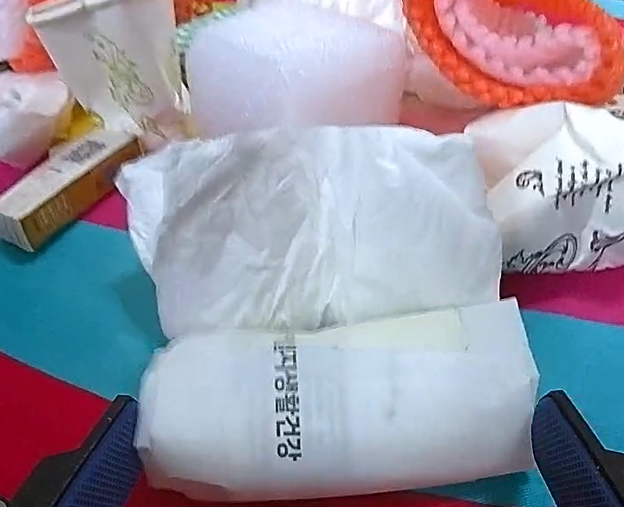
- camera to point [430, 250] distance pls
(in cm) Format: JSON
- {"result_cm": 12.8}
- Is it the case that point [335, 251] is closer to the camera than the rolled white packet at [338, 408]? Format: JSON
- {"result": false}
- Does the camera see point [39, 474] from a shorter distance than point [126, 109]? Format: JSON
- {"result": true}
- What's the camera's distance to point [341, 317], in cm? Format: JSON
- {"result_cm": 12.8}
- Which one's further back, point [169, 133] or point [138, 231]? Format: JSON
- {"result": "point [169, 133]"}
- Estimate how far the rolled white packet at [338, 408] lies from point [335, 251] in the physical scene. (in cm) Format: JSON
- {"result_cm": 3.9}
- Give the 3D distance separating point [430, 250] and point [126, 109]. (in cm) Format: JSON
- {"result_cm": 15.2}
